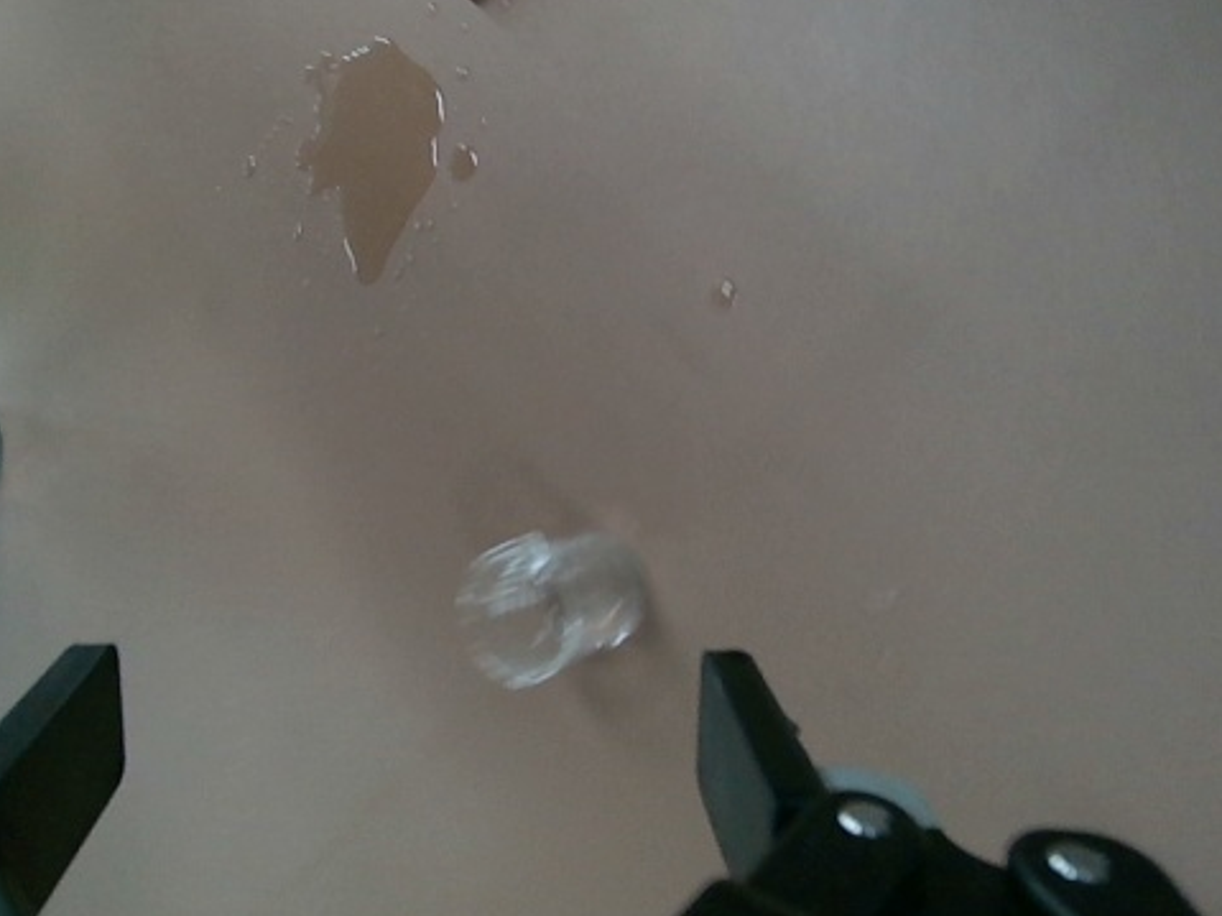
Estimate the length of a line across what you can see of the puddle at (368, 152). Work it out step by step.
Physical size ≈ 11.8 cm
Opposite edges: (354, 268), (383, 40)
Size in the image = √((383 − 354)² + (268 − 40)²) = 230 px
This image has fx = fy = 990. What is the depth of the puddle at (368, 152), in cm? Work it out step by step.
Distance from the camera = focal length × physical size / size in the image = 990 × 11.8 / 230 = 50.8 cm
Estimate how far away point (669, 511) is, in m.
0.384
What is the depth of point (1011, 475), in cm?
31.6
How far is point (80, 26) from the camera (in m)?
0.688
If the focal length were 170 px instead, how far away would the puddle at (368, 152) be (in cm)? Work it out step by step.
Distance from the camera = focal length × physical size / size in the image = 170 × 11.8 / 230 = 8.7 cm
